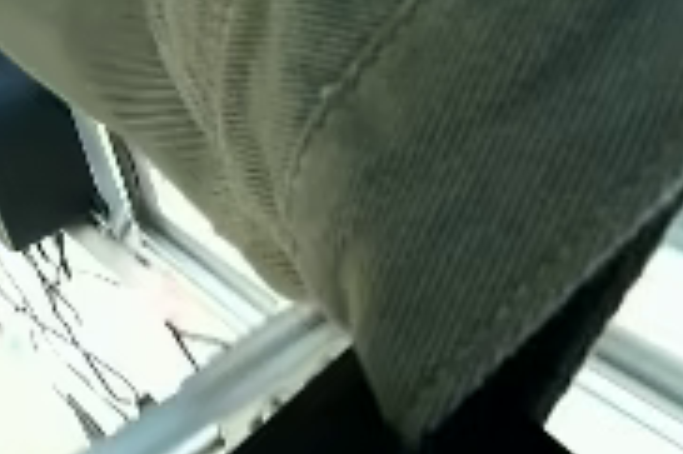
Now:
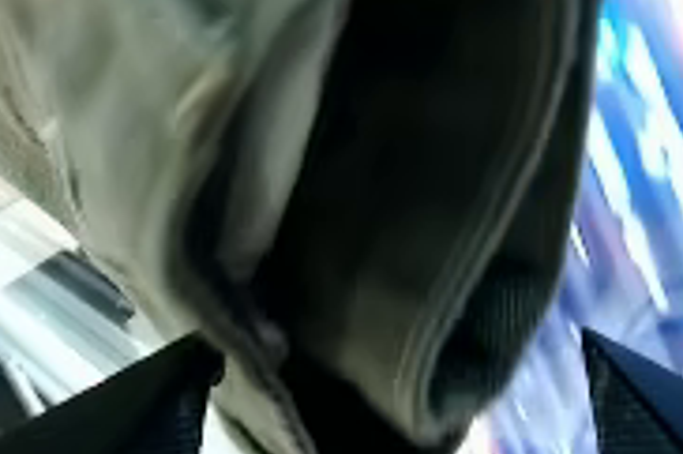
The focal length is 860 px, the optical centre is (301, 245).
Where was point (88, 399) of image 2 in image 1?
on the gripper
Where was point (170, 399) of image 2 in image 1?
on the gripper
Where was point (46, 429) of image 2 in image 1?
on the gripper
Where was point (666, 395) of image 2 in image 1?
on the gripper
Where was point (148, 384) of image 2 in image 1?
on the gripper
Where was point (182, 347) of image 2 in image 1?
on the gripper
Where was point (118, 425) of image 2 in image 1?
on the gripper
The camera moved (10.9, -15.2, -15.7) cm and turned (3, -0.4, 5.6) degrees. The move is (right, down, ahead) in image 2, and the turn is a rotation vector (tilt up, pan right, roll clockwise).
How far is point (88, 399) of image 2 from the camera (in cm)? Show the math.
In image 1: it moves with the camera, so can't triangulate
Depth by eye ~ 13.1 cm
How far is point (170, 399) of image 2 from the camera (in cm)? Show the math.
In image 1: it moves with the camera, so can't triangulate
Depth by eye ~ 13.8 cm
